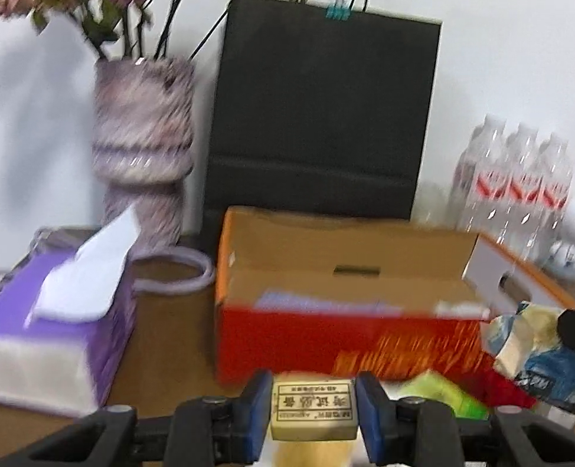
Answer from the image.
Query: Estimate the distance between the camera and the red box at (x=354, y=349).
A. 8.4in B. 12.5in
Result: B.
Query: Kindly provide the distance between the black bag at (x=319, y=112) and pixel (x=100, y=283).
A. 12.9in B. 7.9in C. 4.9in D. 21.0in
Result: A.
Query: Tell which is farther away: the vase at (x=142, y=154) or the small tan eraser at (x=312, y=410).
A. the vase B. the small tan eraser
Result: A.
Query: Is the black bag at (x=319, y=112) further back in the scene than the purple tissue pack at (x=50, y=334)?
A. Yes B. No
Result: A.
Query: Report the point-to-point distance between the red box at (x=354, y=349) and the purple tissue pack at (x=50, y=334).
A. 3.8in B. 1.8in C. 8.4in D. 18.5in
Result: C.
